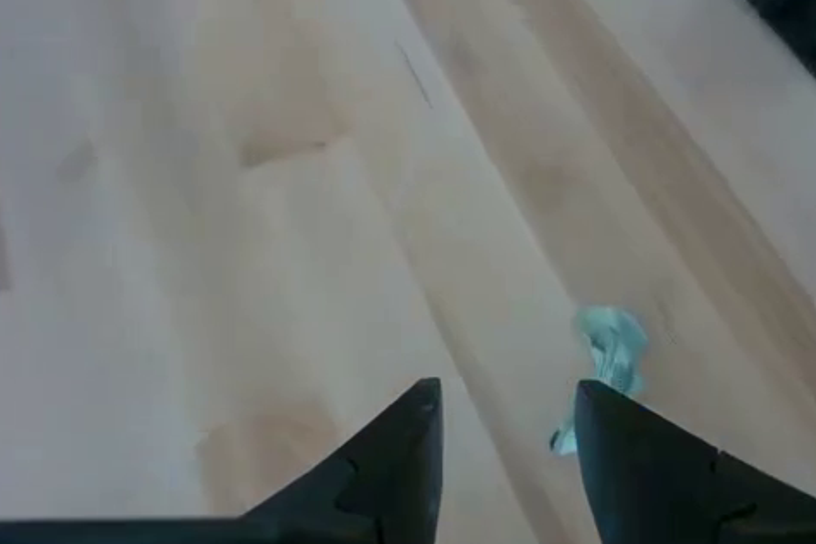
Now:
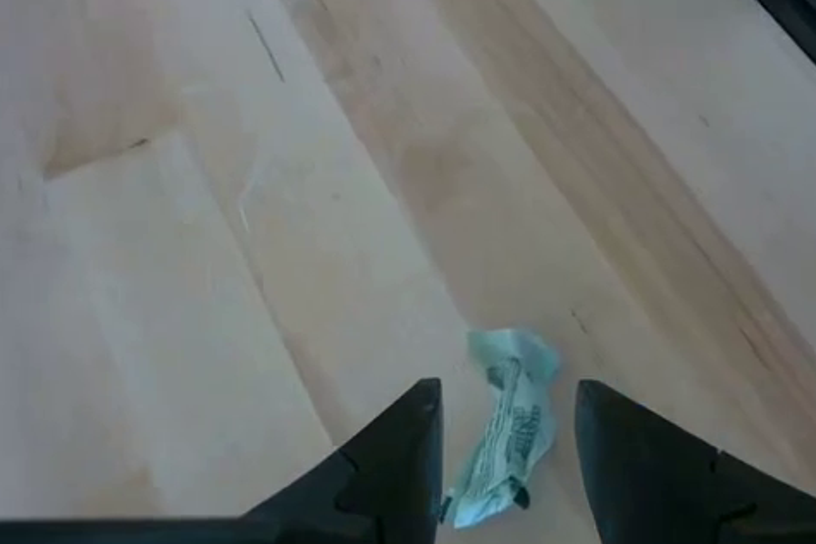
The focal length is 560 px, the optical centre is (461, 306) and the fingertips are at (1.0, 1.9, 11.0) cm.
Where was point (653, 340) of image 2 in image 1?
[718, 326]
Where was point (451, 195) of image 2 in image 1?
[561, 204]
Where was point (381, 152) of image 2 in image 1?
[506, 167]
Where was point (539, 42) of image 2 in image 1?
[630, 87]
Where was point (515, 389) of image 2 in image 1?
[616, 351]
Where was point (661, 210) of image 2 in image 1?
[725, 225]
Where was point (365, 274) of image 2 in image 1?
[493, 260]
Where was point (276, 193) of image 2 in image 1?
[424, 194]
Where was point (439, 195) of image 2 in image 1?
[551, 203]
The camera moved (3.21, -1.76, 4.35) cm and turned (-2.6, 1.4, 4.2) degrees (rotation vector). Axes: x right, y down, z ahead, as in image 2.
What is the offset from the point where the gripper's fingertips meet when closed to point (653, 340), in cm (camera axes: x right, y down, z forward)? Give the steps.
In image 1: (718, 326)
Lens distortion: small
Corrected for the turn = (718, 326) rotated by (2.6, -1.4, -4.2) degrees = (702, 282)
Shift in y = 282 − 340 = -58 px
Pixels from centre = 282 − 306 = -24 px
Depth = (focal length × move down − pixels from centre × move ahead) ÷ shift = (560 × (-1.76) − (-24) × 4.35) ÷ (-58) = (-985.6 − (-104.4)) ÷ (-58) = -881.2 ÷ (-58) = 15.2 cm
Right of the camera = (x − centre x) × depth ÷ focal length = (653 − 461) × 15.2 ÷ 560 = 5.2 cm
Down from the camera = (y − centre y) × depth ÷ focal length = (340 − 306) × 15.2 ÷ 560 = 0.9 cm
Offset = (right, down, depth) − fingertips = (5.2, 0.9, 15.2) − (1.0, 1.9, 11.0) = (4.2, -1.0, 4.2) cm
Is that point where the fingertips would close? no
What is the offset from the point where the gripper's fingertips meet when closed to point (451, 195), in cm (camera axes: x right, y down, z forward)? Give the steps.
In image 1: (561, 204)
Lens distortion: small
Corrected for the turn = (561, 204) rotated by (2.6, -1.4, -4.2) degrees = (539, 171)
Shift in x = 539 − 451 = 88 px
Pixels from centre = 539 − 461 = 78 px
Depth = (focal length × move right − pixels from centre × move ahead) ÷ shift = (560 × 3.21 − 78 × 4.35) ÷ 88 = (1797.6 − 339.3) ÷ 88 = 1458.3 ÷ 88 = 16.6 cm
Right of the camera = (x − centre x) × depth ÷ focal length = (451 − 461) × 16.6 ÷ 560 = -0.3 cm
Down from the camera = (y − centre y) × depth ÷ focal length = (195 − 306) × 16.6 ÷ 560 = -3.3 cm
Offset = (right, down, depth) − fingertips = (-0.3, -3.3, 16.6) − (1.0, 1.9, 11.0) = (-1.3, -5.2, 5.6) cm
Is that point where the fingertips would close? no
